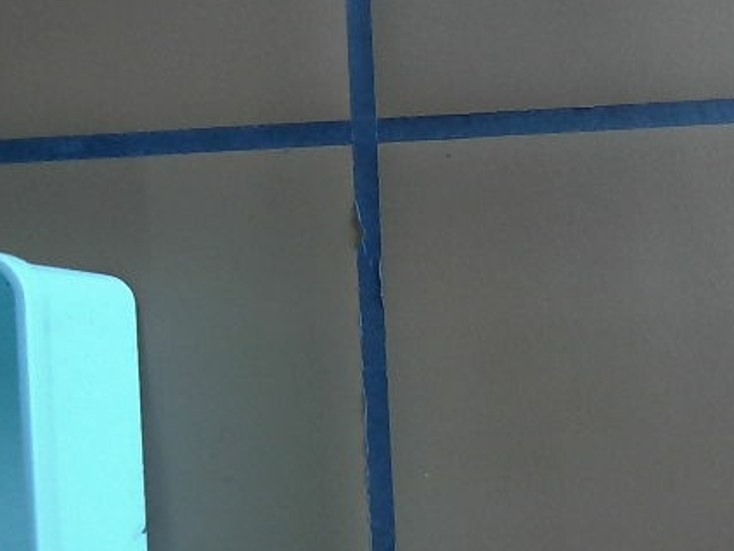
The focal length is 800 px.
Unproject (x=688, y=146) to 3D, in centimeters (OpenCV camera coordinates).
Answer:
(13.0, -5.2, 31.5)

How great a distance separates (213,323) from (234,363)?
0.02 meters

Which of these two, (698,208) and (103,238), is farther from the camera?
(103,238)

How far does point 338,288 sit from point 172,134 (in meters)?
0.09

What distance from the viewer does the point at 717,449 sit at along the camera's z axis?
0.32 meters

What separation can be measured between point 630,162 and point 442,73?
85 mm

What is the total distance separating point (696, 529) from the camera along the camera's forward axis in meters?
0.32

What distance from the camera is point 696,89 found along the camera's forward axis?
31.4 cm

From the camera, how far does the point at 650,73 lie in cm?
31.6

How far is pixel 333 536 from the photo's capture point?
0.33 metres

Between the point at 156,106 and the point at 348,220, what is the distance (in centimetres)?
9.2

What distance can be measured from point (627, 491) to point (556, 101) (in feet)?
0.53

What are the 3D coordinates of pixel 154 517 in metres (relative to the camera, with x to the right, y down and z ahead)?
(-0.086, 0.099, 0.338)

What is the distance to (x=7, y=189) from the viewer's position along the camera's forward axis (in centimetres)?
34.1

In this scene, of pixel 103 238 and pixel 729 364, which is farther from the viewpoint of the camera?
pixel 103 238

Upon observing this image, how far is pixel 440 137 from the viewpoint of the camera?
1.065 feet

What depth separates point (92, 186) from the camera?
1.108 ft

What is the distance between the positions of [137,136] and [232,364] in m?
0.10

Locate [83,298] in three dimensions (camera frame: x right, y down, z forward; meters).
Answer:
(-0.092, 0.007, 0.270)

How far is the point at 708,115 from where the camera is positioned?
0.31m
